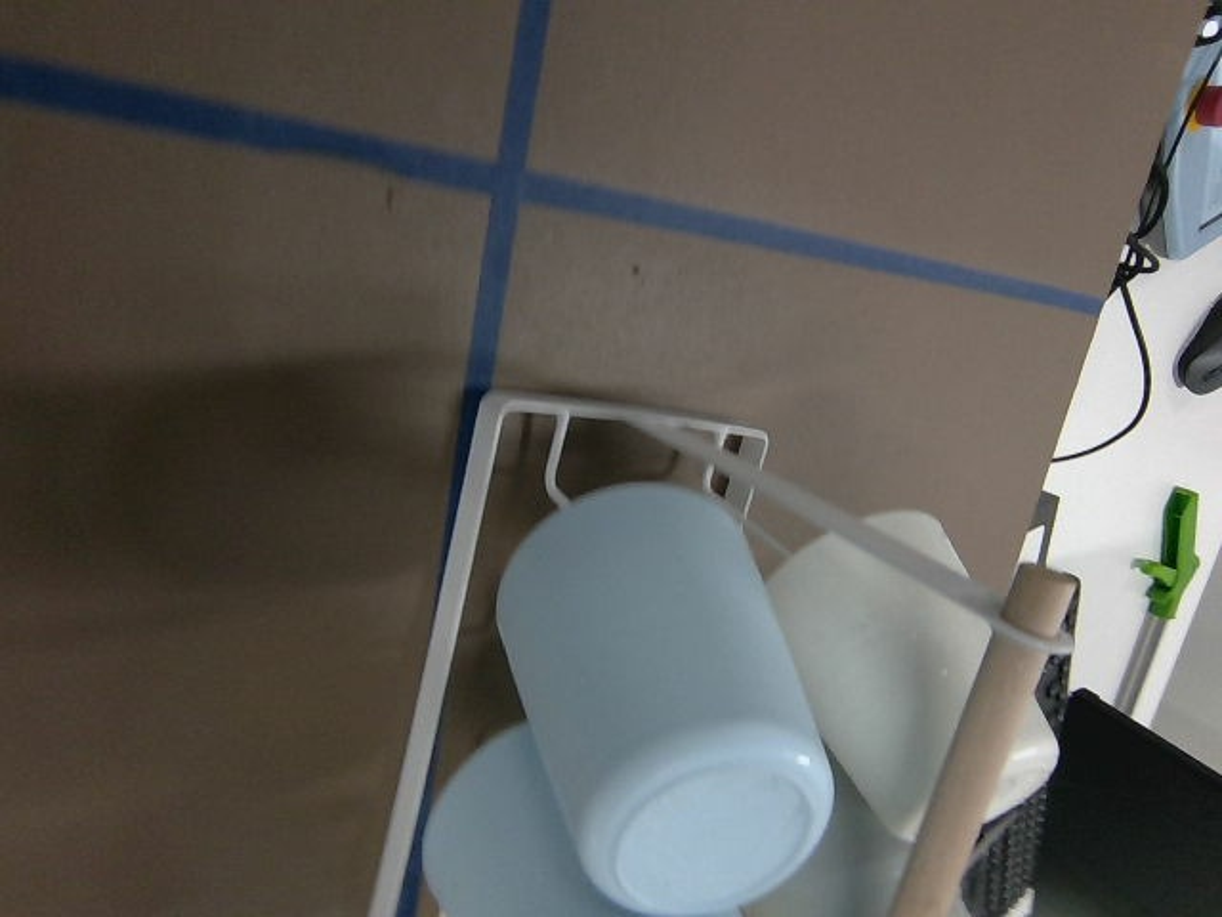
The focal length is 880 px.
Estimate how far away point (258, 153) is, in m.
0.24
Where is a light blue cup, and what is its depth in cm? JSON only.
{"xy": [680, 749], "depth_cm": 17.7}
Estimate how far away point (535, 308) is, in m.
0.30
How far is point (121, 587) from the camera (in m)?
0.25
